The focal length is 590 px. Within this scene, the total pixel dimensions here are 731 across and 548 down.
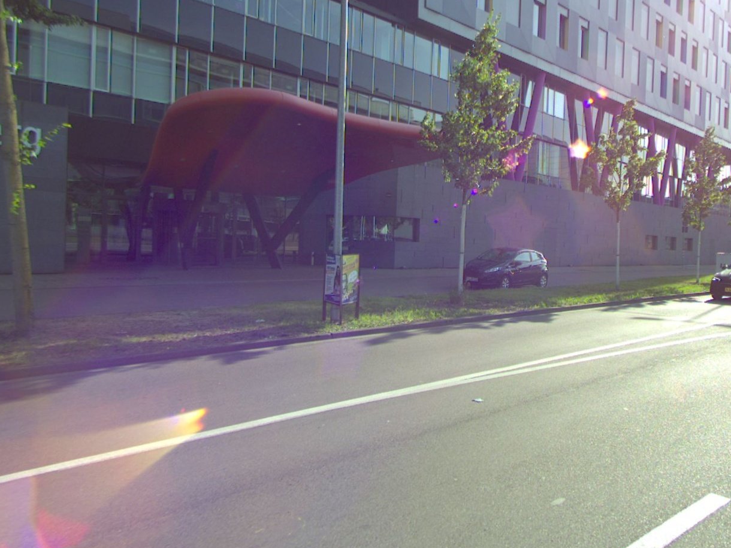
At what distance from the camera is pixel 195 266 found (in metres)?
23.0

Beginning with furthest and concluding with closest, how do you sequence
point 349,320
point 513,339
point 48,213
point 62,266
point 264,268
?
1. point 264,268
2. point 62,266
3. point 48,213
4. point 349,320
5. point 513,339

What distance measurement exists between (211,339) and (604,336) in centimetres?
630

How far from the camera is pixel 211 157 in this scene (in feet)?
66.5

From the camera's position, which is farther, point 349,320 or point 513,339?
point 349,320

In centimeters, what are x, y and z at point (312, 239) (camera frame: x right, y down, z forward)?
(-251, -160, 2851)

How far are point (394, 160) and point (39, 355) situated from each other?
18863 mm

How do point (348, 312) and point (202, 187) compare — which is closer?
point (348, 312)

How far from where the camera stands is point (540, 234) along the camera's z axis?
36.1m

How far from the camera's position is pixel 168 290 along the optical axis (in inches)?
601

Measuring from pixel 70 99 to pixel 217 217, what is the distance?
6.97 meters

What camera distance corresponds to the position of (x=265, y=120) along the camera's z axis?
1817cm

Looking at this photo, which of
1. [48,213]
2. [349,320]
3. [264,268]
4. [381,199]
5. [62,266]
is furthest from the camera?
[381,199]

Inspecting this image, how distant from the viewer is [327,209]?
2835cm

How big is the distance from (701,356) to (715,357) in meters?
0.16

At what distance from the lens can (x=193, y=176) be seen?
21.6 metres

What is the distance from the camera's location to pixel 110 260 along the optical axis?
75.6 feet

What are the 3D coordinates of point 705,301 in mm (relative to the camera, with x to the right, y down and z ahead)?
(10057, 782, 17235)

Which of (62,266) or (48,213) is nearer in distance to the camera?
(48,213)

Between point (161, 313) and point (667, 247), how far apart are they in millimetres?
48190

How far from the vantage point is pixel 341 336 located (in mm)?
9547

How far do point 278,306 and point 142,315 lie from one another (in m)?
2.52

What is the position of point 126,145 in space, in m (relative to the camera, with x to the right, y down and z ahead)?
(-8.45, -4.42, 21.32)
